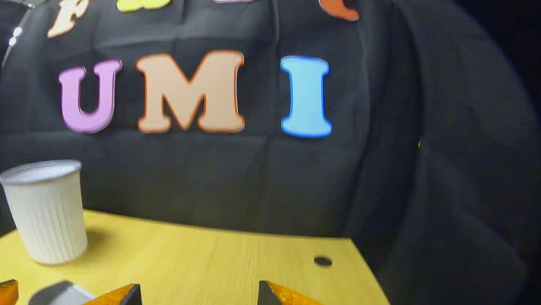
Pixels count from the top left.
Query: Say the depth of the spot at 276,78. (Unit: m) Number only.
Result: 0.564
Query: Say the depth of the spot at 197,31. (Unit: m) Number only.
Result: 0.532
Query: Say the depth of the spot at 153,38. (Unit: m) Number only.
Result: 0.524
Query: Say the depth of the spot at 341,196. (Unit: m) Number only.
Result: 0.611
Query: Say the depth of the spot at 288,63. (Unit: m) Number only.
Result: 0.561
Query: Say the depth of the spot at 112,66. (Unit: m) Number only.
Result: 0.520
